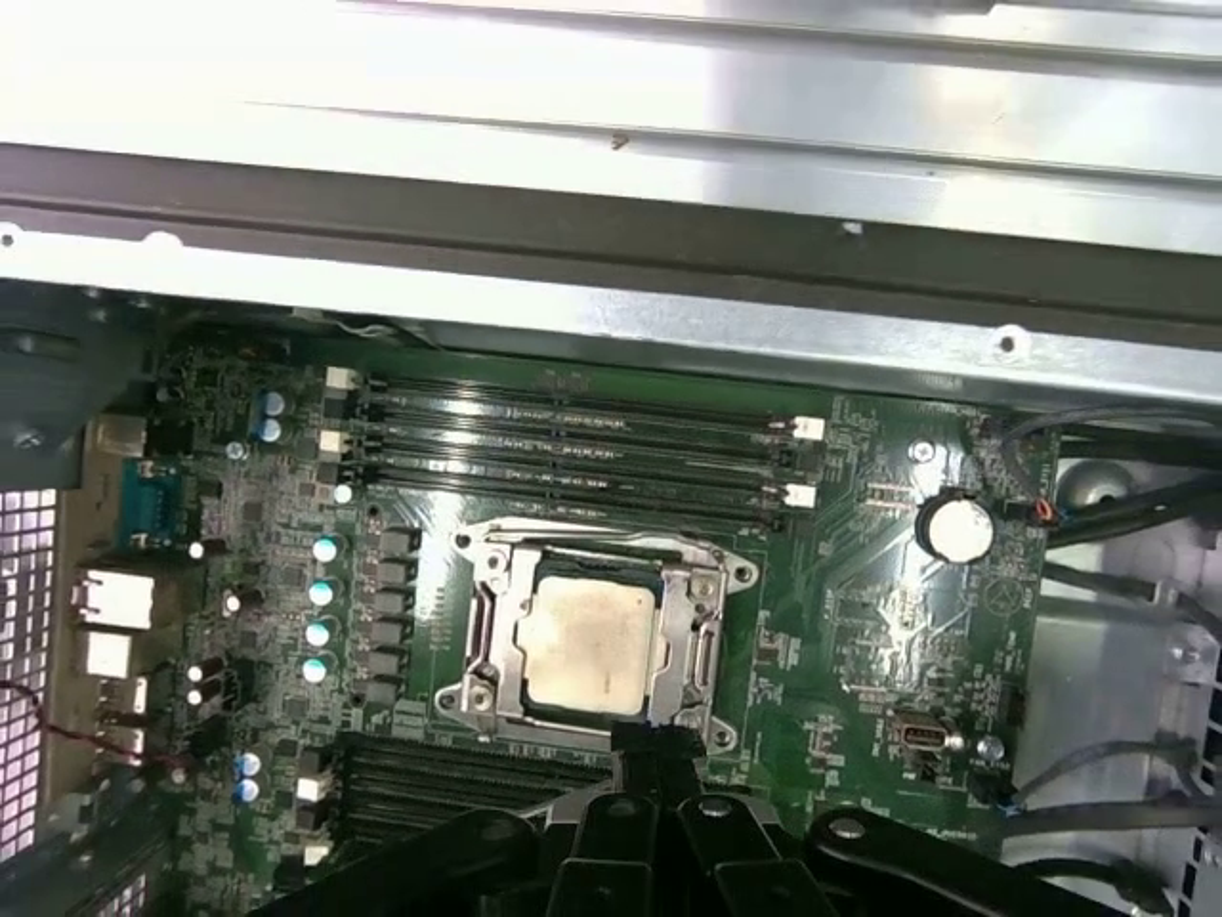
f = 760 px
The z-distance from the camera to the green motherboard is 251 mm.
A grasp on the cpu requires a jaw opening of about 43 mm.
Looking through the camera, the cpu is about 249 mm away.
